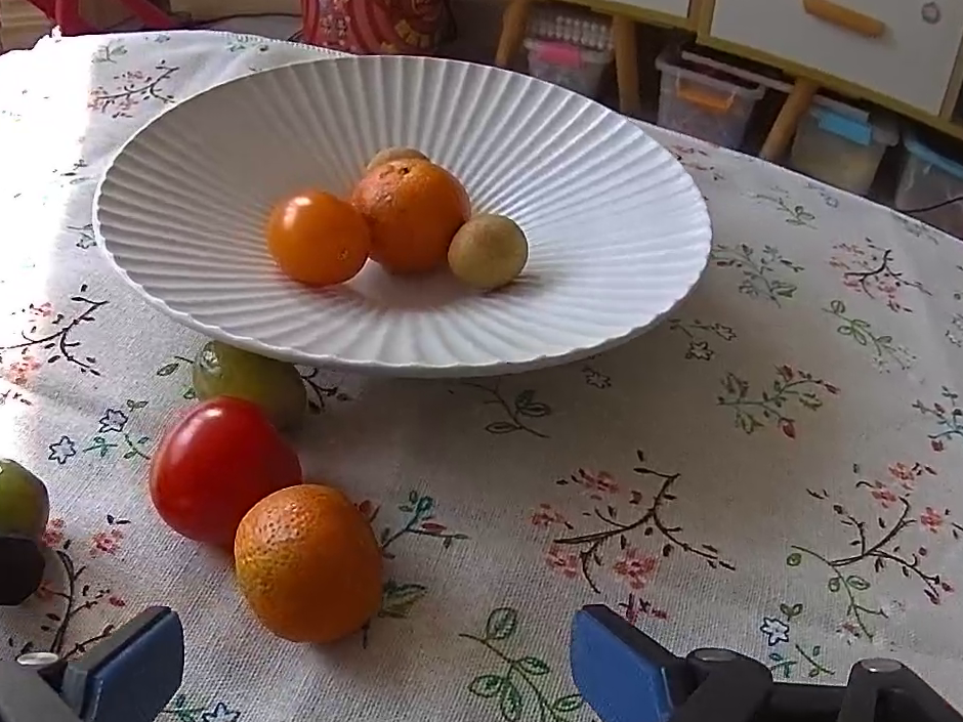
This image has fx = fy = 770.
Operator: If the red tomato @ (219, 458) slid sideways at a constant speed, which way, left or right, would get it out of the photo sooner?
Robot: left
Operator: Panning which way, right or left, would carry the small smooth orange fruit @ (305, 550) out of view before it ever reaches the centre?
Robot: right
Operator: Taking max over x of the image's centre point and the red tomato @ (219, 458), which would be picked, the centre or the object?
Robot: the centre
Operator: If a crop mistakenly cut the small smooth orange fruit @ (305, 550) out of the photo, which half was removed, left or right?
Robot: left
